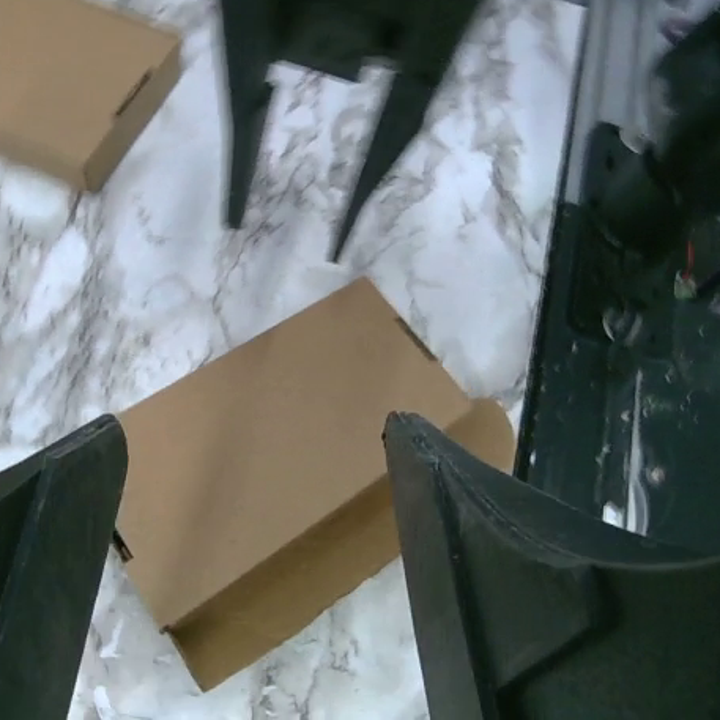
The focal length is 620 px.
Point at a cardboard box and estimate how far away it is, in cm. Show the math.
Location: (256, 519)
Edges: (129, 576), (444, 370)
Span in the image = √((444 - 129)² + (576 - 370)²) = 376 px
Real span ≈ 17.9 cm
Distance = focal length × real span / span in the image = 620 × 17.9 / 376 = 29.5 cm
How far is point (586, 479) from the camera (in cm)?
35.3
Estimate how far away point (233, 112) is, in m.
0.23
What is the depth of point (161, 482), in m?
0.27
